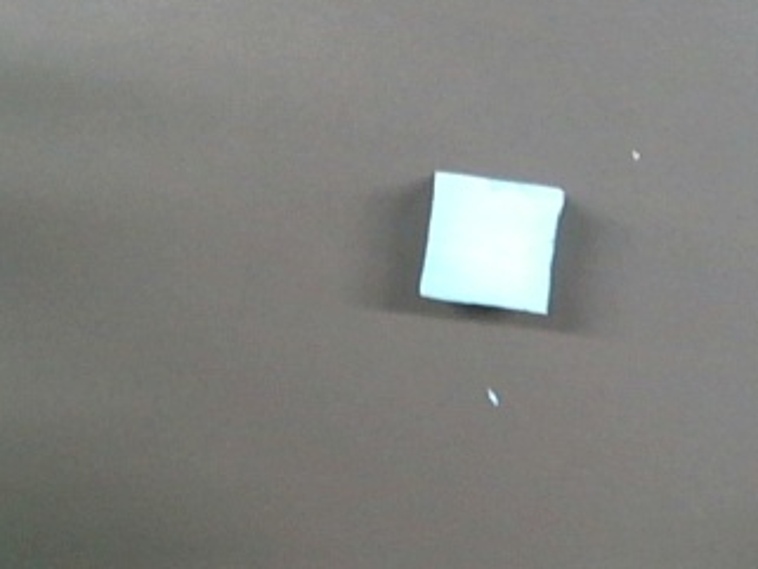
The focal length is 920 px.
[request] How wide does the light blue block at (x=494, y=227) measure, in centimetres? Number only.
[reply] 6.3
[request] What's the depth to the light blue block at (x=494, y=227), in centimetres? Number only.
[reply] 45.4
